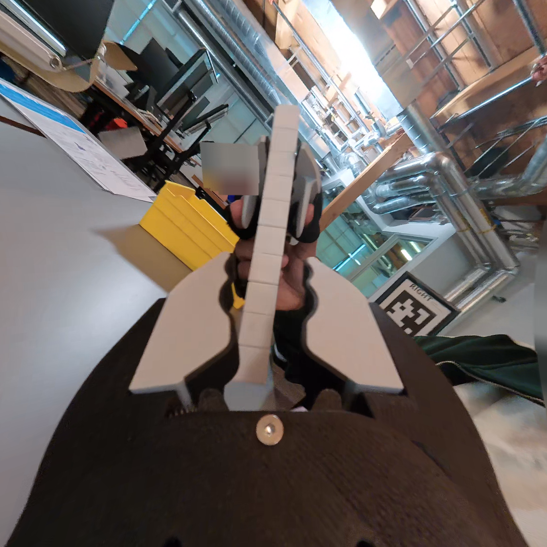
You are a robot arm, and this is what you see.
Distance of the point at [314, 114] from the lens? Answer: Close to 416.3 centimeters.
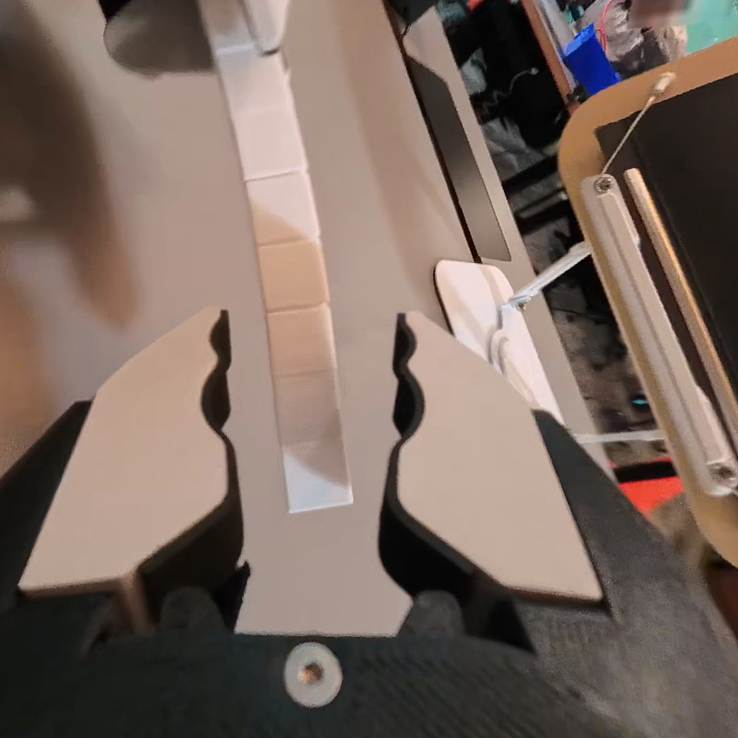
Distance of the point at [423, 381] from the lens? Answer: Close to 10.3 centimeters.
